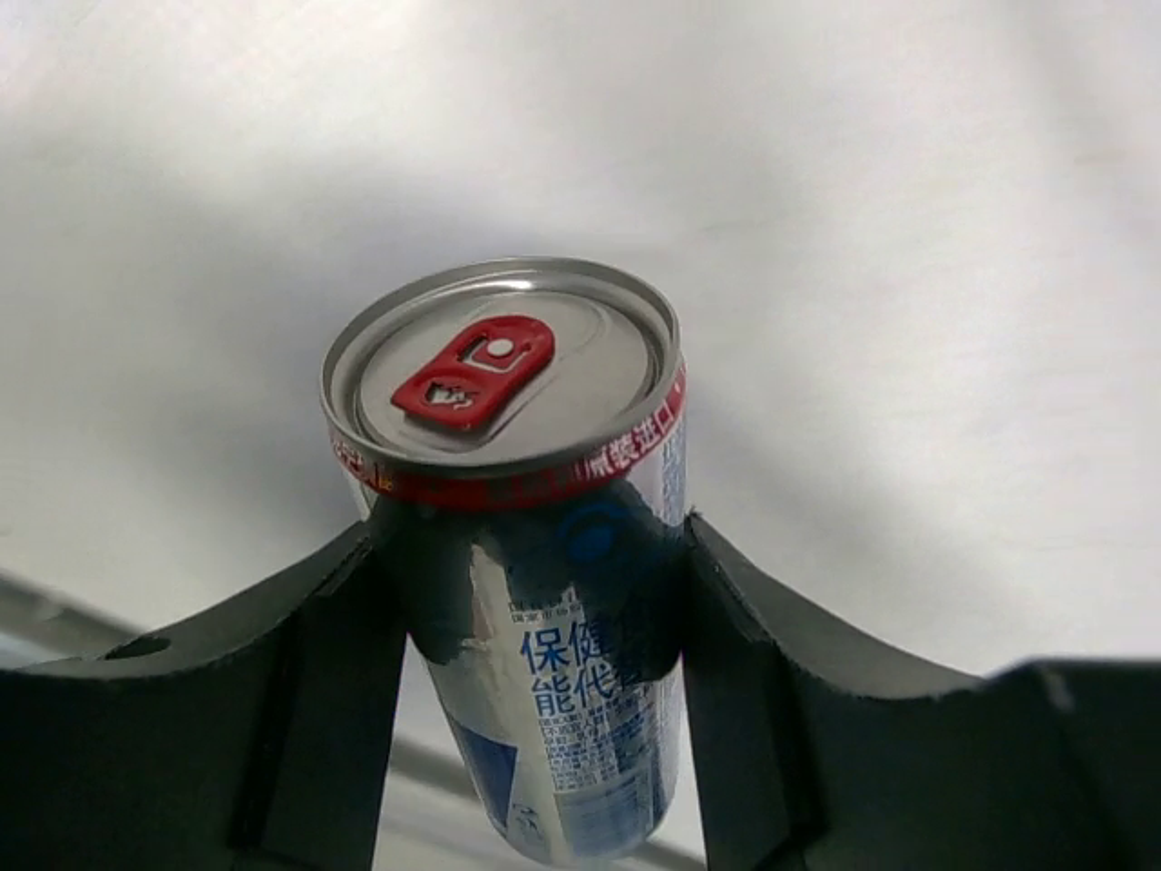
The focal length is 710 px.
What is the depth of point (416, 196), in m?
0.141
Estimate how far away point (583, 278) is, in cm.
12.8
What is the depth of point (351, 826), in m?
0.103
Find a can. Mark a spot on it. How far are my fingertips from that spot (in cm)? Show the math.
Where the fingertips would meet: pixel (549, 524), depth ≈ 14.9 cm
Can: pixel (505, 394), depth ≈ 10.0 cm
Ahead = object depth - fingertip depth = 10.0 - 14.9 = -4.9 cm
Right of the fingertips ≈ -0.4 cm
Down from the fingertips ≈ -2.4 cm
Distance = √(ahead² + right² + down²) = √((-4.9)² + (-0.4)² + (-2.4)²) = 5.5 cm
